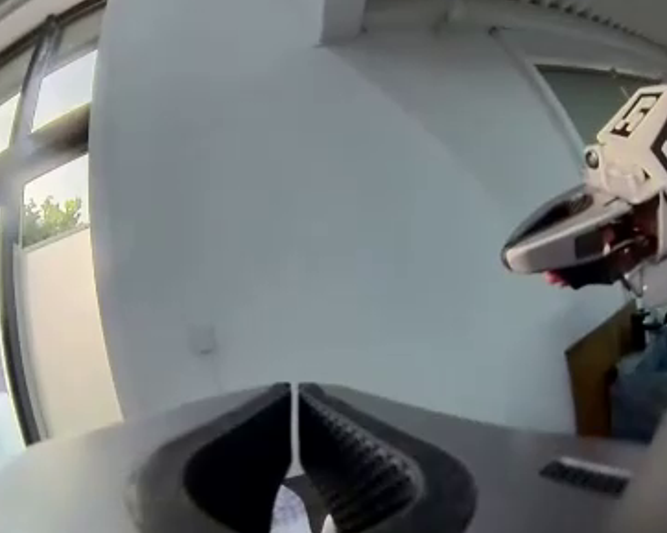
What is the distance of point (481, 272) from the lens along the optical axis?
40.35 inches

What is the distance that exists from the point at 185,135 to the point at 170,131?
0.247 feet

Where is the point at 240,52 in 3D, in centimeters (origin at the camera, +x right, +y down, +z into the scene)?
(-41.2, -100.7, 104.2)

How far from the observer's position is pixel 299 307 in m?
0.92

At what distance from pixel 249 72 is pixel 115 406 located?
1726 mm

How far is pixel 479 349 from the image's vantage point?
0.97 metres

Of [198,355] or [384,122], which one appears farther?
[384,122]

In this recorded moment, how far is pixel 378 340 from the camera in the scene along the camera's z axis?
93.2 centimetres

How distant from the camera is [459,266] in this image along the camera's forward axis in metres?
1.01

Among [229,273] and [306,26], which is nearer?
[229,273]

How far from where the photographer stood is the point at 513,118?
3.915ft

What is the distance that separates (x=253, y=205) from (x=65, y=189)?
1358 mm

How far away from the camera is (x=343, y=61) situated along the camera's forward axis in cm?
110.0

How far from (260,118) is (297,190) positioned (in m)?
0.36

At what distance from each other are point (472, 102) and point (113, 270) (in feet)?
5.69

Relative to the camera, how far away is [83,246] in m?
1.15

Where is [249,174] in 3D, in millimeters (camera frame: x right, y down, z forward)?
(-307, -343, 961)

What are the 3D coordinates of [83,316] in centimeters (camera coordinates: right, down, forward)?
(-126.9, 28.1, 108.9)

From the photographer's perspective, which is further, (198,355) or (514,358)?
(514,358)

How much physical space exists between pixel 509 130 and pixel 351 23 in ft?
3.00

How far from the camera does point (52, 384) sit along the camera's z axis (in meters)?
1.00
